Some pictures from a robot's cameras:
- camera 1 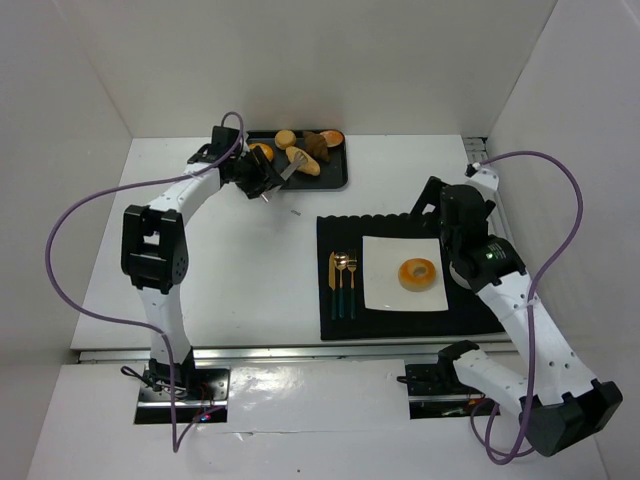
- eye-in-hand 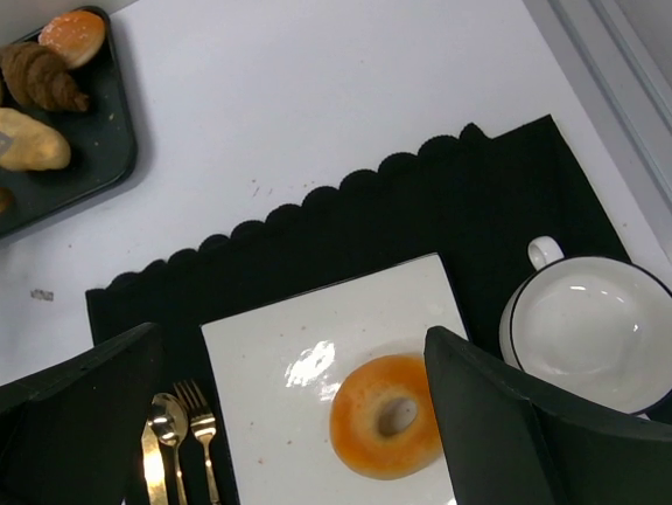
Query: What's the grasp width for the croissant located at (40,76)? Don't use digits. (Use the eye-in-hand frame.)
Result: seven centimetres
